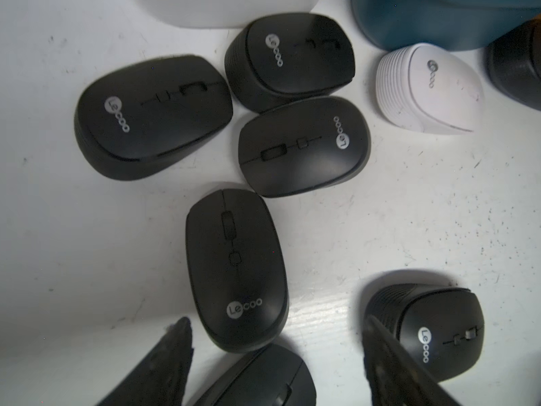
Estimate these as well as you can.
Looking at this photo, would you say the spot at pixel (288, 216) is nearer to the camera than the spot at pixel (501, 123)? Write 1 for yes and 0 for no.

1

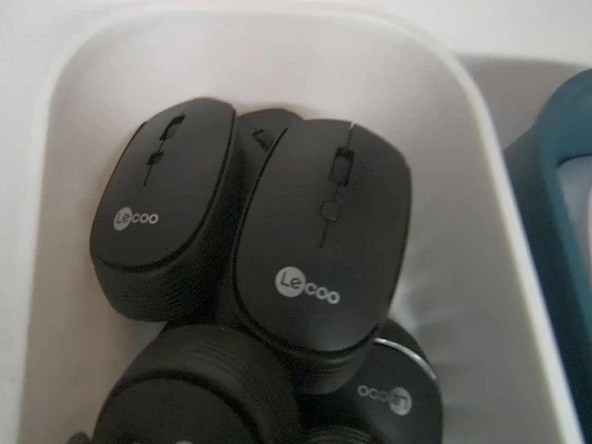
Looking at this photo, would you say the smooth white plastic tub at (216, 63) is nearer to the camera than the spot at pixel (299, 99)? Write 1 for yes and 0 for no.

1

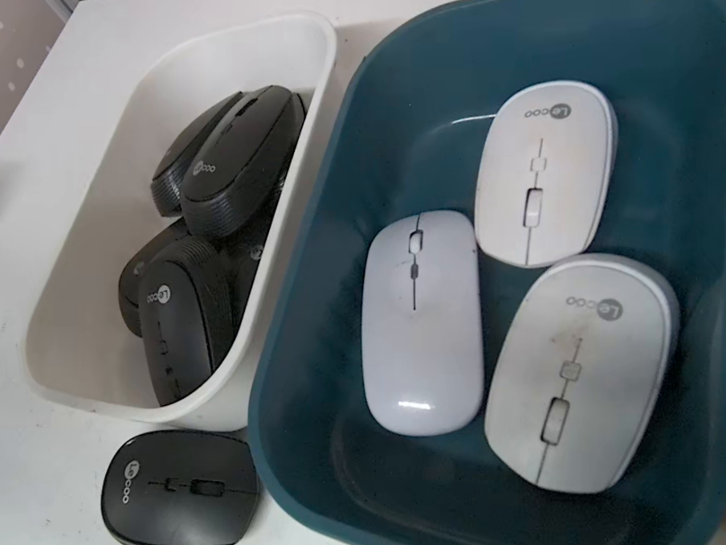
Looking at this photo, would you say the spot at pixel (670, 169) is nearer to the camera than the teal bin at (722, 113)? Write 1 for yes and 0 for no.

0

